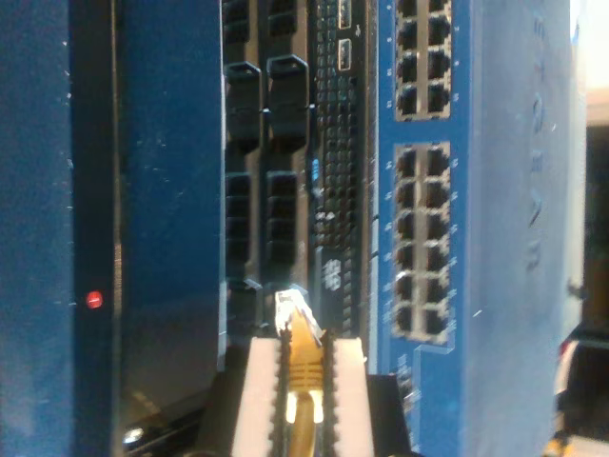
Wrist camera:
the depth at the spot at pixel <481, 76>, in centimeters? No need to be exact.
26 cm
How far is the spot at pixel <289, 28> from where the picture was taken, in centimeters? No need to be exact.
28 cm
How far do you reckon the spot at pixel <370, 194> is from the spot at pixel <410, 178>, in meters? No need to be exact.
0.02 m
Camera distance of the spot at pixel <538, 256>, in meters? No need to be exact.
0.36 m
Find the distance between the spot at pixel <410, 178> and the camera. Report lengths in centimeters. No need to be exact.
26 cm
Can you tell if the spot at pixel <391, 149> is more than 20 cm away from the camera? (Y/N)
Y
